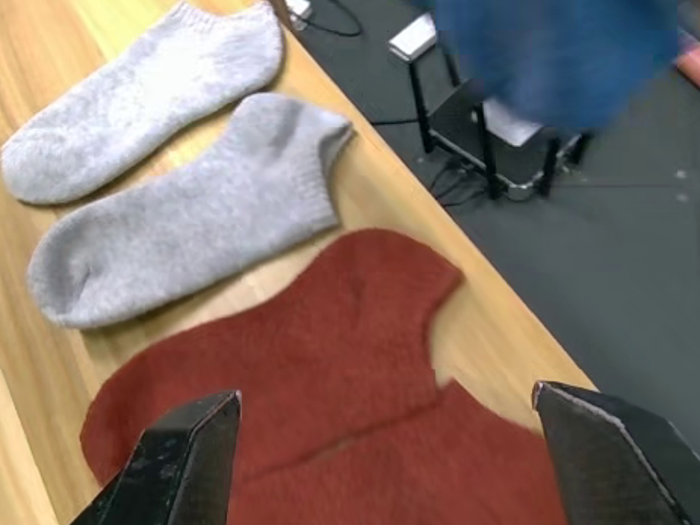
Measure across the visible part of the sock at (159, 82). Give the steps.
Physical span ≈ 19.3 cm
Edges: (4, 178), (273, 12)
Span in pixels = sqrt((273 - 4)^2 + (178 - 12)^2) = 316 px
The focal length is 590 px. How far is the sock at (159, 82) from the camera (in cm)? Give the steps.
Distance = focal length * physical span / span in pixels = 590 * 19.3 / 316 = 36.0 cm
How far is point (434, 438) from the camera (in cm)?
26.6
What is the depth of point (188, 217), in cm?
32.8
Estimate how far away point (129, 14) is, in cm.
41.5
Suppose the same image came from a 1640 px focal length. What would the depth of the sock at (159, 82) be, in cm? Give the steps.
Distance = focal length * physical span / span in pixels = 1640 * 19.3 / 316 = 100.2 cm
